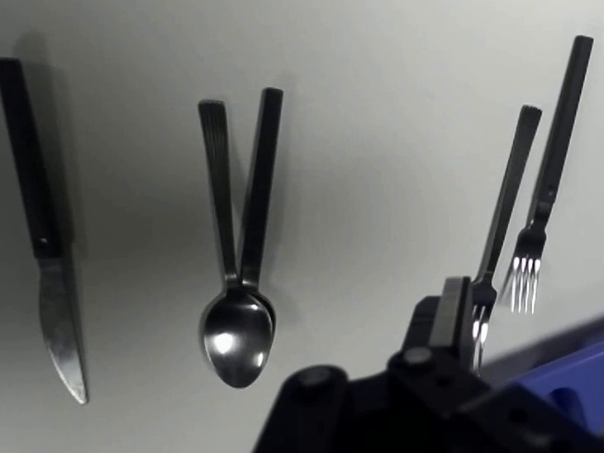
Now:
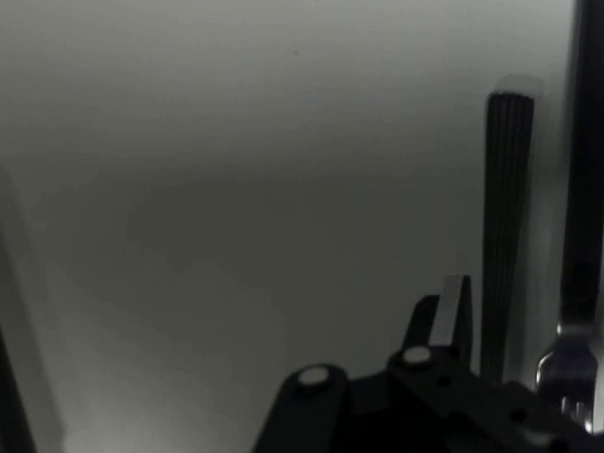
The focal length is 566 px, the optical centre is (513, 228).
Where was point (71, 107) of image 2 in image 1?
[344, 81]
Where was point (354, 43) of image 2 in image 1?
[473, 75]
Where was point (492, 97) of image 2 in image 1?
[526, 107]
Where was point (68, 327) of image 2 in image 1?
[304, 185]
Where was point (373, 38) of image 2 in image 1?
[482, 74]
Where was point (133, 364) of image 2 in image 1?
[328, 210]
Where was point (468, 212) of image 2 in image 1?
[504, 156]
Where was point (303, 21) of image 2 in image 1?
[455, 62]
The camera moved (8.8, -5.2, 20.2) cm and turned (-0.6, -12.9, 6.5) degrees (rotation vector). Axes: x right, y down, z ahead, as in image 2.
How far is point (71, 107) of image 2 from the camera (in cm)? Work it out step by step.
In image 1: (344, 81)
Lens distortion: small
Without the rotation = (344, 81) rotated by (0.6, 12.9, -6.5) degrees = (461, 93)
Shift in x = 461 − 71 = 390 px
Pixels from centre = 461 − 513 = -52 px
Depth = (focal length × move right − pixels from centre × move ahead) ÷ shift = (566 × 8.8 − (-52) × 20.2) ÷ 390 = (4980.8 − (-1050.4)) ÷ 390 = 6031.2 ÷ 390 = 15.5 cm
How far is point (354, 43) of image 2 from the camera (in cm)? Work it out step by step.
In image 1: (473, 75)
Lens distortion: small
Without the rotation = (473, 75) rotated by (0.6, 12.9, -6.5) degrees = (583, 66)
Shift in x = 583 − 354 = 229 px
Pixels from centre = 583 − 513 = 70 px
Depth = (focal length × move right − pixels from centre × move ahead) ÷ shift = (566 × 8.8 − 70 × 20.2) ÷ 229 = (4980.8 − 1414) ÷ 229 = 3566.8 ÷ 229 = 15.6 cm
